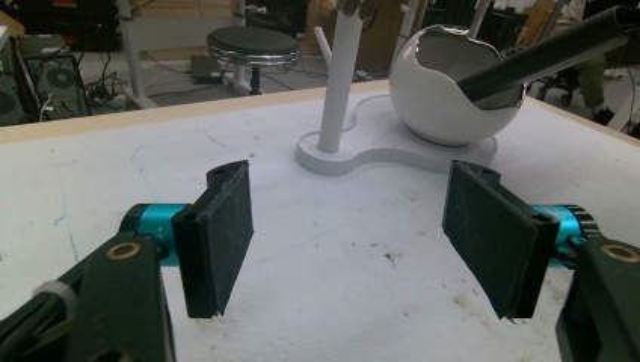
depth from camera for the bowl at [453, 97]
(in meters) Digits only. 0.291
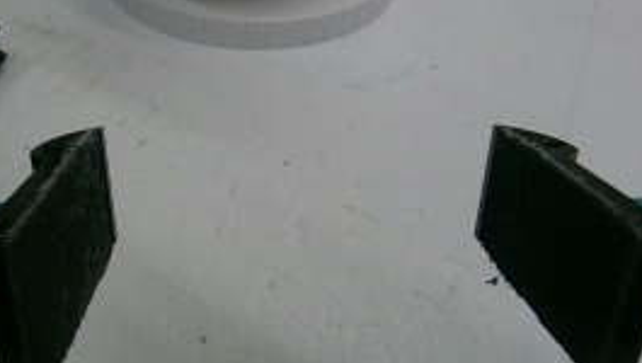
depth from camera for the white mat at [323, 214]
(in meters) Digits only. 0.189
